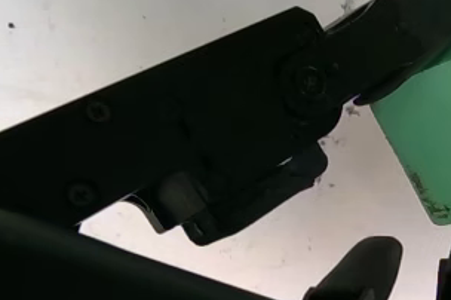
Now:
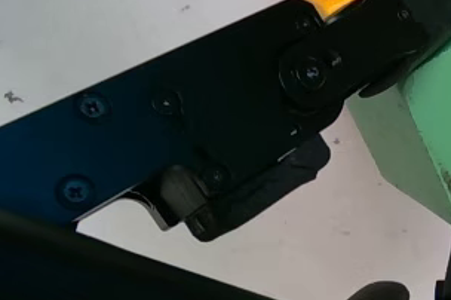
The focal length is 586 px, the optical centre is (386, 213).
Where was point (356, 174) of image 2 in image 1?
out of view
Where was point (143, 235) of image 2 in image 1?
[414, 228]
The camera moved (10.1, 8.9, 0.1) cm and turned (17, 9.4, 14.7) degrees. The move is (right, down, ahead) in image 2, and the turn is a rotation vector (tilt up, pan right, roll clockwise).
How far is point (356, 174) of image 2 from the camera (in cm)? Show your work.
Match in image 1: out of view, so can't triangulate
Depth by eye ≈ 31.7 cm
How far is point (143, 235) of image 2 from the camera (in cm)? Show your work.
Match in image 1: (414, 228)
Lens distortion: small
Corrected for the turn = (414, 228) rotated by (-17, -9.4, -14.7) degrees = (343, 412)
Parallax in x = 343 − 143 = 200 px
Pixels from centre = 343 − 386 = -43 px
Depth = (focal length × move right − pixels from centre × move ahead) / parallax = (586 × 10.1 − (-43) × 0.1) / 200 = (5918.6 − (-4.3)) / 200 = 5922.9 / 200 = 29.6 cm
